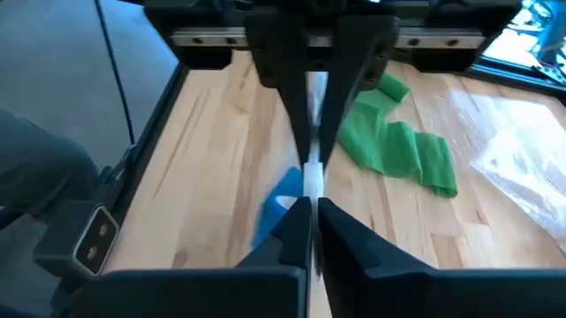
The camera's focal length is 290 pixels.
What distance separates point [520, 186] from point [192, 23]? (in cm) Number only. 46.2
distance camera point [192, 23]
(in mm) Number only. 149
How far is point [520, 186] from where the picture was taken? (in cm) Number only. 39.5
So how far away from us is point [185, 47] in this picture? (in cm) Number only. 16.7
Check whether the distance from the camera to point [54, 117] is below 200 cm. yes
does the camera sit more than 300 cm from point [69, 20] no
